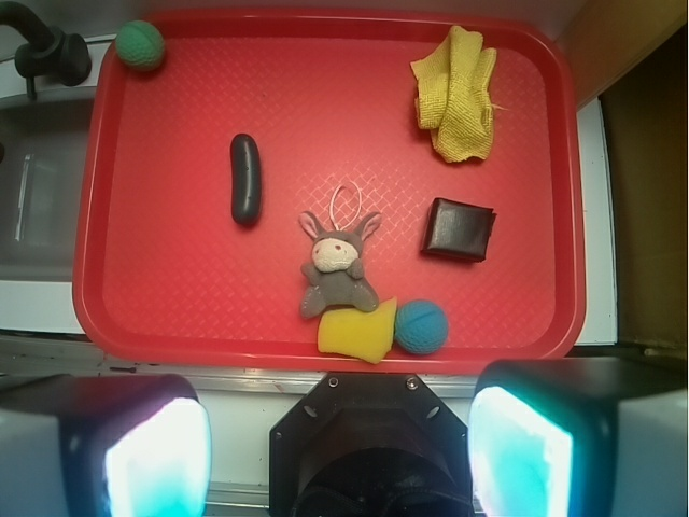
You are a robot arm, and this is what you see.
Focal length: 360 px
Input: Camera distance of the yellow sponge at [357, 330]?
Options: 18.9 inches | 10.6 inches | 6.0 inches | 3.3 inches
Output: 10.6 inches
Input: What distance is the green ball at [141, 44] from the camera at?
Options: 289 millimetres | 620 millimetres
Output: 289 millimetres
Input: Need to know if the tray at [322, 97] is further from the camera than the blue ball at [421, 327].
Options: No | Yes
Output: Yes
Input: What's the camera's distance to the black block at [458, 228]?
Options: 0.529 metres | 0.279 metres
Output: 0.279 metres
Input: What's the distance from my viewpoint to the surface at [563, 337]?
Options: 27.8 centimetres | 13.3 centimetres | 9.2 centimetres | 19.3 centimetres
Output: 27.8 centimetres
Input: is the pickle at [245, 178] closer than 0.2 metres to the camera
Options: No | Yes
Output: No
